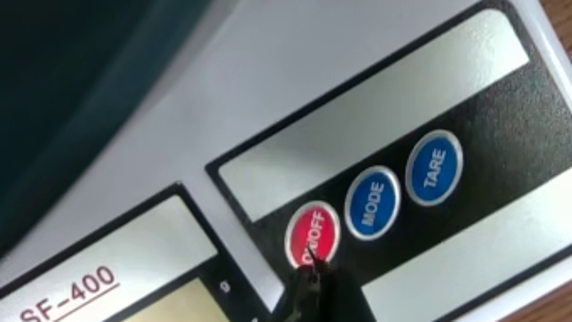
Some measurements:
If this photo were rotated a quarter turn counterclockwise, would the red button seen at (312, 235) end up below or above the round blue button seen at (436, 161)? Below.
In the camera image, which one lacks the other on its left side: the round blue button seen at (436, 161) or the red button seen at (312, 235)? The red button.
